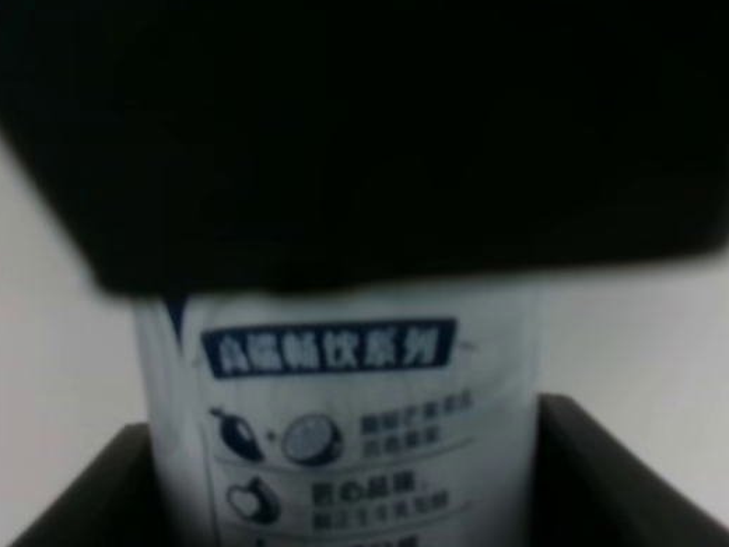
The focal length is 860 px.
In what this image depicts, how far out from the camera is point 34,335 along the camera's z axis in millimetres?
232

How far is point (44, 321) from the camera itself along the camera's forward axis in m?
0.233

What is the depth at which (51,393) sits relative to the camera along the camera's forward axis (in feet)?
0.751

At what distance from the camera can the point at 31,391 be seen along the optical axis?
0.229 meters

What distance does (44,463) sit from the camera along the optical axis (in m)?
0.225
